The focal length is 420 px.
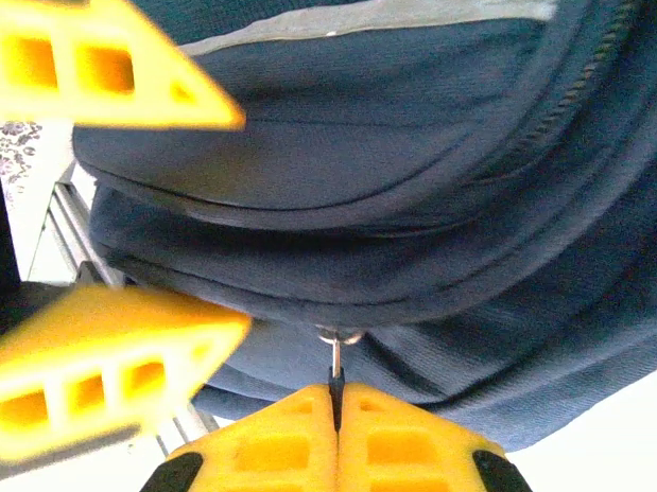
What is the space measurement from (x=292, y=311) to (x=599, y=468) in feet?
0.426

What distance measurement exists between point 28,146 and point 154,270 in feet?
2.042

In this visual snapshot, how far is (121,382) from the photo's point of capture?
0.313 feet

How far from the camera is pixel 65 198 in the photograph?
0.594 metres

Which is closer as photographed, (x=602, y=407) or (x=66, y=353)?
(x=66, y=353)

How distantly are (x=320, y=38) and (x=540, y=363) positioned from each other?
0.089 metres

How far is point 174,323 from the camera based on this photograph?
10.0 cm

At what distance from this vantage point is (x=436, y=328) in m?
0.097

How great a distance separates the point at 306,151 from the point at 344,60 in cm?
2.1

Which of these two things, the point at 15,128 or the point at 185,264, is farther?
the point at 15,128

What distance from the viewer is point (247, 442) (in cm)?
6.9

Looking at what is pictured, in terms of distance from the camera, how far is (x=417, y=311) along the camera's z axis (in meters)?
0.083

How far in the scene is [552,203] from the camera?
7.6 cm

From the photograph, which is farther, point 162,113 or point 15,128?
point 15,128

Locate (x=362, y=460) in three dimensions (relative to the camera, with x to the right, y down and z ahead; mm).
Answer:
(5, 32, 62)

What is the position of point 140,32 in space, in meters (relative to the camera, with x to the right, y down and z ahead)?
(-0.036, -0.041, 0.080)

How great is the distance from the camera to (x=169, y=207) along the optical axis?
4.28 inches

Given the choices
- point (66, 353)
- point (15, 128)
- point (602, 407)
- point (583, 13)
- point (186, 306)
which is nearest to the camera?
point (583, 13)

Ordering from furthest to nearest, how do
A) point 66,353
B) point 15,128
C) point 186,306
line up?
point 15,128, point 186,306, point 66,353

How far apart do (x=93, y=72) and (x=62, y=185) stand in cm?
65.8

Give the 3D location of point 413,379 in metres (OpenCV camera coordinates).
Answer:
(0.022, 0.034, 0.106)

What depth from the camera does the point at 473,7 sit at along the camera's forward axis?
0.250 feet
